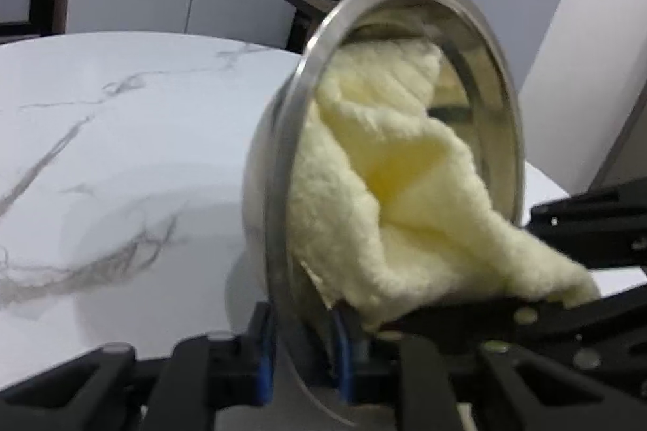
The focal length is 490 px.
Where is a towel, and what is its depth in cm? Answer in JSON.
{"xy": [395, 224], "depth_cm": 13.7}
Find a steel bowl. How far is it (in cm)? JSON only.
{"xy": [402, 3], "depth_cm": 14.8}
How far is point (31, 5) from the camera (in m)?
1.825
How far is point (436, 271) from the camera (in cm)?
12.7
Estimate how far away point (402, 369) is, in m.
0.089
